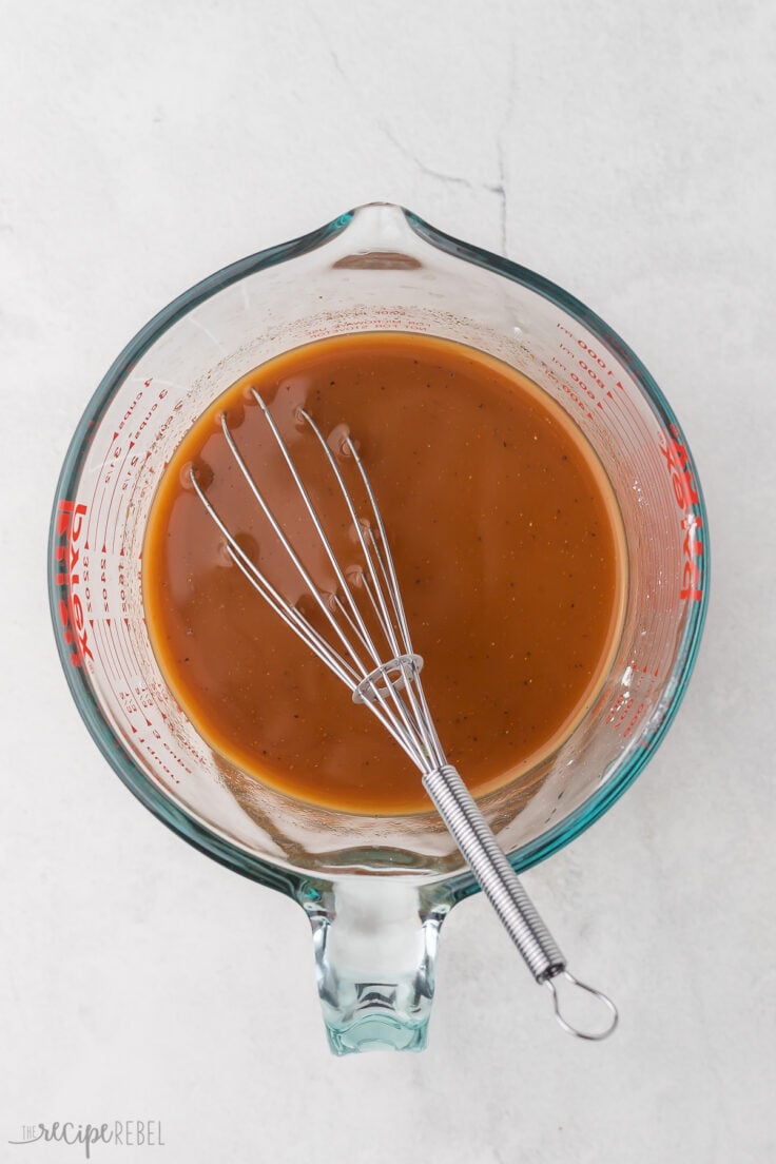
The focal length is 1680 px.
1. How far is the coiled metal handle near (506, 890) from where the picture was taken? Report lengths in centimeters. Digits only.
37.3
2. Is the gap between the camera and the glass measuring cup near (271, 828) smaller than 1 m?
yes
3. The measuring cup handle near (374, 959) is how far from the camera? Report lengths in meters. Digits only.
0.409
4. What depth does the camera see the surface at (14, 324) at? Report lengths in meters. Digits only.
0.505
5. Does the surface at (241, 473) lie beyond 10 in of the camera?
yes
